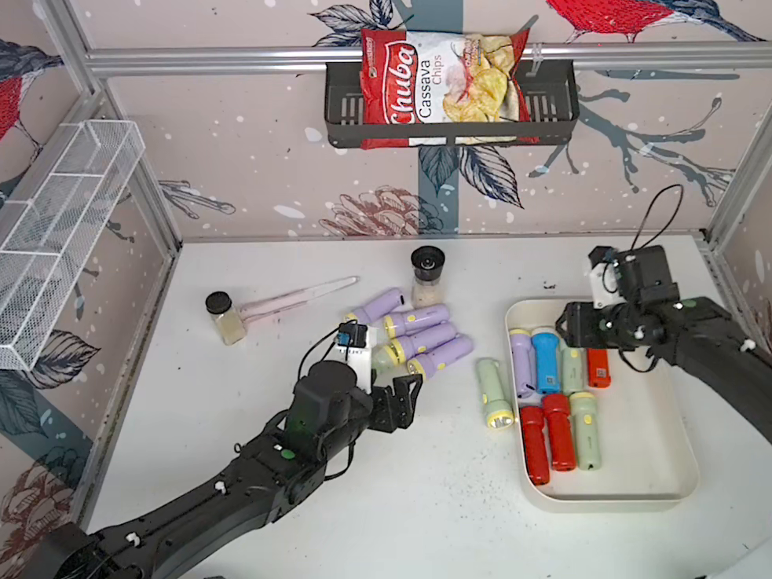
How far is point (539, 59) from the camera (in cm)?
91.8
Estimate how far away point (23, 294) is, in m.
0.737
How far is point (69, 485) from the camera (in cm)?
92.8
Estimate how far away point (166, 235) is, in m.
1.233
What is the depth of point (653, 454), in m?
0.917
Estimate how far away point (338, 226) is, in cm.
126.0
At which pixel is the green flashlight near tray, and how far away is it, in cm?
(495, 391), 96.5 cm
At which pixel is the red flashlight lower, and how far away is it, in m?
(557, 405), 0.944 m
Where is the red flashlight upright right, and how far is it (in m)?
(532, 419), 0.918 m
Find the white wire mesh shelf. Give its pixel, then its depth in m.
(4, 324), 0.707 m
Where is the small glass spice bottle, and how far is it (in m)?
(219, 304), 0.997 m
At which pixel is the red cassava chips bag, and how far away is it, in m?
(407, 76), 0.886 m
